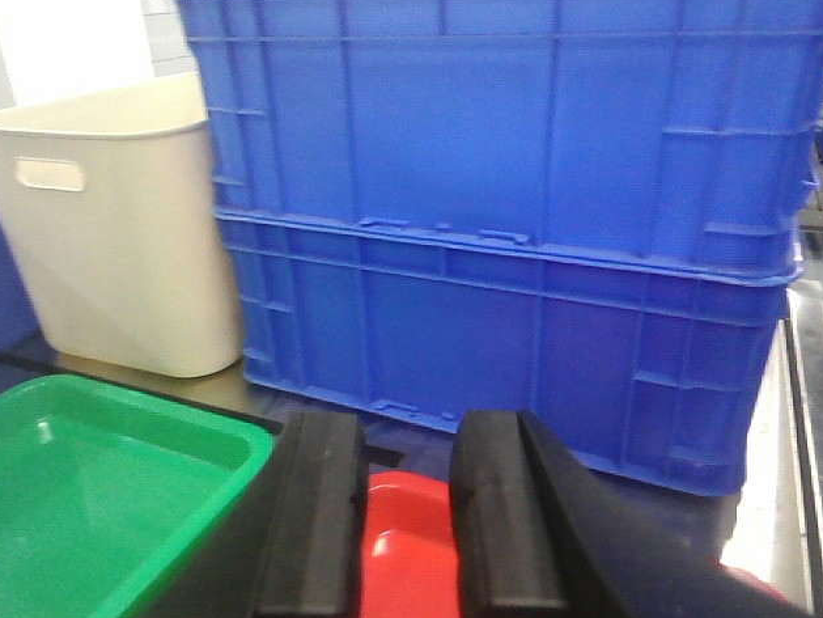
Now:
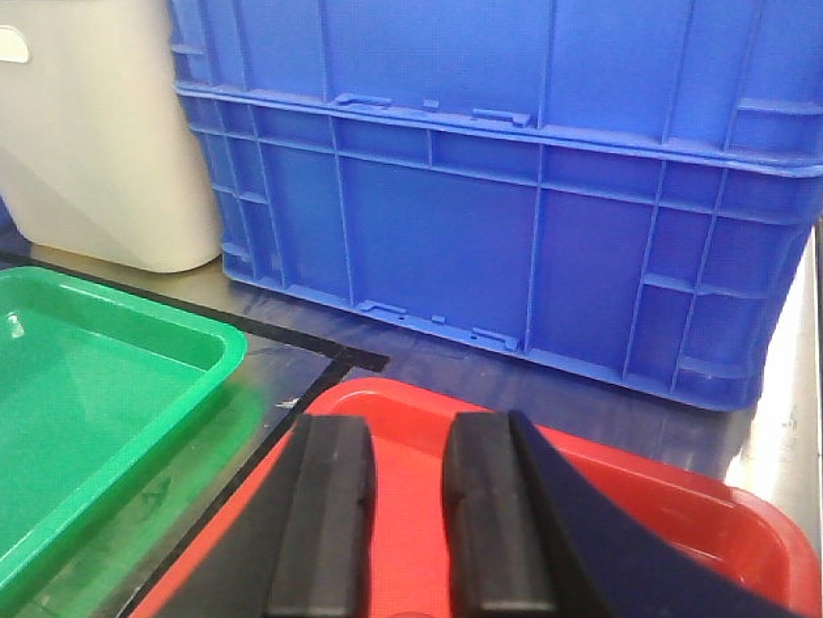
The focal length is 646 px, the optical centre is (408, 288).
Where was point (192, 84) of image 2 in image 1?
[230, 209]
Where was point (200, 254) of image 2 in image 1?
[221, 359]
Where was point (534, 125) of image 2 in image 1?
[533, 243]
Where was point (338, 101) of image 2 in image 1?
[361, 223]
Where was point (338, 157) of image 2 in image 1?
[359, 271]
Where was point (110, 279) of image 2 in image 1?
[135, 384]
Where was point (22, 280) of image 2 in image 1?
[54, 388]
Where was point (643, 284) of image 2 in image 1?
[634, 380]
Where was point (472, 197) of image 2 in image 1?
[480, 304]
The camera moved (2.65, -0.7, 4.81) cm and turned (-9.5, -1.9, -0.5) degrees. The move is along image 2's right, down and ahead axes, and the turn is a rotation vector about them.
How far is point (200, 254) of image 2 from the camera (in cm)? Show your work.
Match in image 1: (221, 359)
Lens distortion: small
Without the rotation = (221, 359) rotated by (9.5, 1.9, 0.5) degrees = (245, 250)
Parallax in x = 245 - 200 = 45 px
Pixels from centre = 245 - 408 = -163 px
Depth = (focal length * move right - pixels from centre * move ahead) / parallax = (646 * 2.65 - (-163) * 4.81) / 45 = (1711.9 - (-784.03)) / 45 = 2495.93 / 45 = 55.5 cm
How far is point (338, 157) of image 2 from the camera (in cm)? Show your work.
Match in image 1: (359, 271)
Lens distortion: small
Without the rotation = (359, 271) rotated by (9.5, 1.9, 0.5) degrees = (380, 162)
Parallax in x = 380 - 338 = 42 px
Pixels from centre = 380 - 408 = -28 px
Depth = (focal length * move right - pixels from centre * move ahead) / parallax = (646 * 2.65 - (-28) * 4.81) / 42 = (1711.9 - (-134.68)) / 42 = 1846.58 / 42 = 44.0 cm
